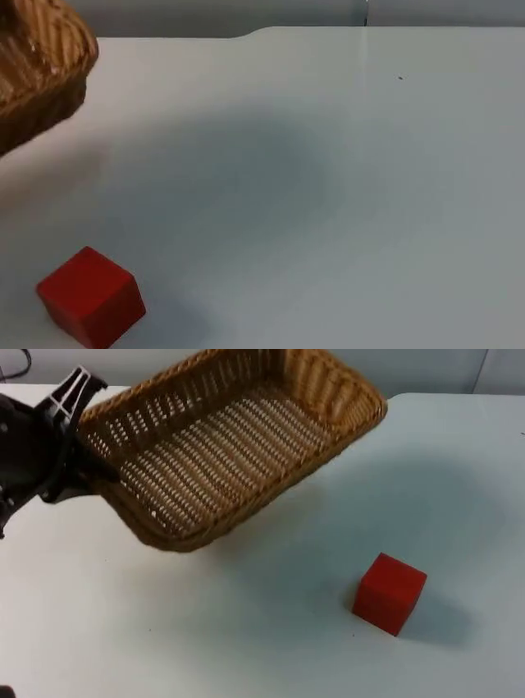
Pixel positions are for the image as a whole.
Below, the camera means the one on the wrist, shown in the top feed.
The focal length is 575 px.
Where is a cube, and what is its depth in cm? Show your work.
Position in the image: (90, 297)
Edges: (62, 265), (125, 332)
Apparent span = √((125 - 62)² + (332 - 265)²) = 92 px
Physical span ≈ 6.8 cm
Depth = focal length × physical span / apparent span = 575 × 6.8 / 92 = 42.5 cm
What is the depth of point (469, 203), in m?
0.54
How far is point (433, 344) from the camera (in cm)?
43.9
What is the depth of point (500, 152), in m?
0.59
